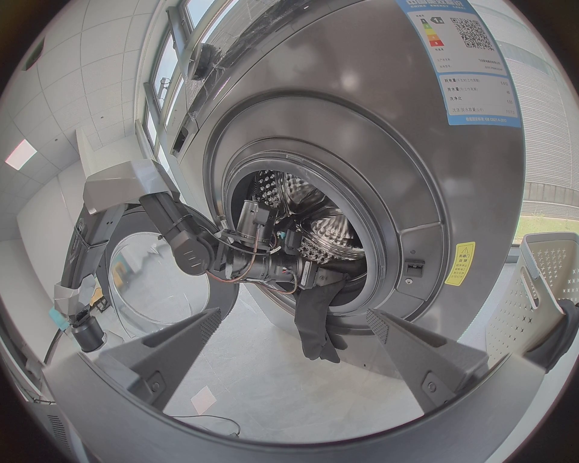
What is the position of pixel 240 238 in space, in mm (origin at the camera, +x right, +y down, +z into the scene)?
(-74, 11, 231)

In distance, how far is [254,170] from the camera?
20.9 centimetres

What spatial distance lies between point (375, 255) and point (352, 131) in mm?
132

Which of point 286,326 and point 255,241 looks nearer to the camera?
point 255,241

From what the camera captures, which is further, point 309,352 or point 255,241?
point 309,352

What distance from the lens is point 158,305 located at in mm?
349

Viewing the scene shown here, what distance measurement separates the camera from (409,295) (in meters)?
0.16

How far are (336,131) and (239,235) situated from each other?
0.19 meters

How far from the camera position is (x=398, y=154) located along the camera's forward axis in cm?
10.1

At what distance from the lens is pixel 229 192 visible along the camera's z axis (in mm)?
278

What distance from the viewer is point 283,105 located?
0.13 metres

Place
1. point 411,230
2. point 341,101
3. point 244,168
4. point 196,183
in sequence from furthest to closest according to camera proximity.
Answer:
point 196,183 > point 244,168 > point 411,230 > point 341,101

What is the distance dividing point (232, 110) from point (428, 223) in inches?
10.00

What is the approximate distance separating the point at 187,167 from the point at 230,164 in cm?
18.7

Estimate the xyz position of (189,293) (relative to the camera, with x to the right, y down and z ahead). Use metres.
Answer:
(-0.280, 0.176, 0.376)

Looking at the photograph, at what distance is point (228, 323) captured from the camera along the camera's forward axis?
0.73 meters

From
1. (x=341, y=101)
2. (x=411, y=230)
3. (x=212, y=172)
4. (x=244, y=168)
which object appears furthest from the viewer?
(x=212, y=172)

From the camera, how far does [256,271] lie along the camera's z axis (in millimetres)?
238

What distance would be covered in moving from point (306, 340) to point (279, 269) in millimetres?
207

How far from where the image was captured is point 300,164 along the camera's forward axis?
6.45 inches

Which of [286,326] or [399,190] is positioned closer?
[399,190]

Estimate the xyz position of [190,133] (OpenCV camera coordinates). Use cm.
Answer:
(-19.3, -19.1, 24.3)

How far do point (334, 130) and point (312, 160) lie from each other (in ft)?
0.13
